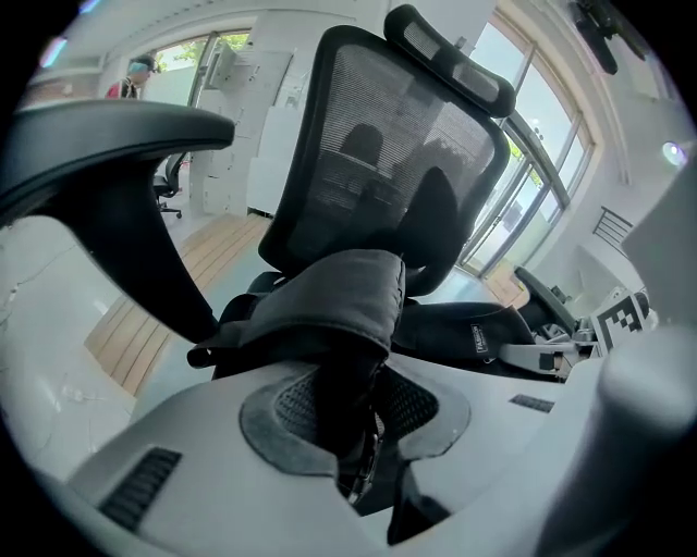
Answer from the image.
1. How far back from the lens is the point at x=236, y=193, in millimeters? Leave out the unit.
1453
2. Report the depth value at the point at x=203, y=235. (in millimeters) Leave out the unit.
1187
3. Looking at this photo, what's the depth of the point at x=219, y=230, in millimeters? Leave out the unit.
1293
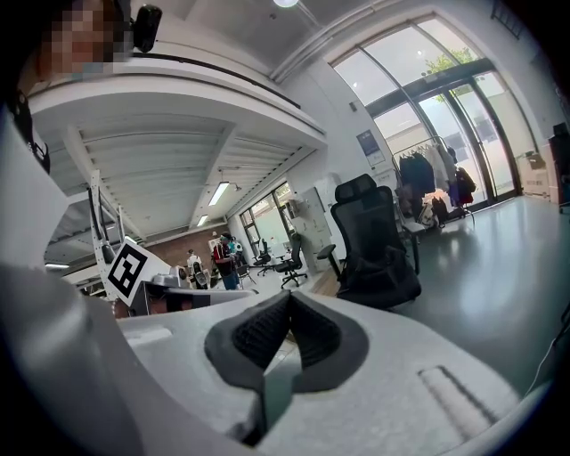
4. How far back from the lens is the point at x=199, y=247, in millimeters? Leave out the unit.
5022
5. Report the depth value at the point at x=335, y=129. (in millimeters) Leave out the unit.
2460
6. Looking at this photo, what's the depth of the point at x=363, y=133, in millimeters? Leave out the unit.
2125
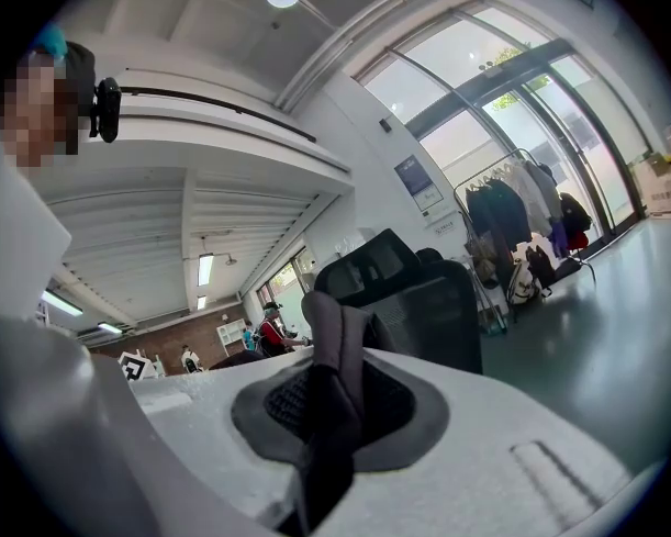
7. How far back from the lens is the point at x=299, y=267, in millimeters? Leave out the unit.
3881
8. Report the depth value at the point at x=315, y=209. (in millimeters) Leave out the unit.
2728
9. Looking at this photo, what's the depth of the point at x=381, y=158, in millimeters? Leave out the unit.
1958
